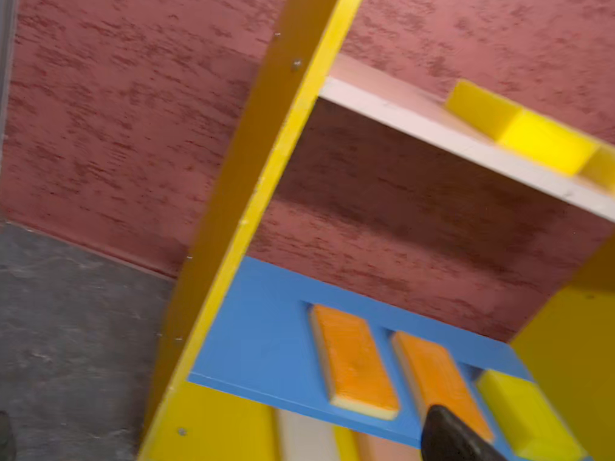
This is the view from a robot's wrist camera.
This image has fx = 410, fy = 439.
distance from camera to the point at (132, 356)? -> 51.2cm.
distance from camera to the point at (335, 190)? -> 64.2cm.
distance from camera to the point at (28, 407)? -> 39.9cm.
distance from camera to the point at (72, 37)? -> 48.0cm.
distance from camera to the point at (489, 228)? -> 70.8cm.
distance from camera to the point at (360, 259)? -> 71.3cm.
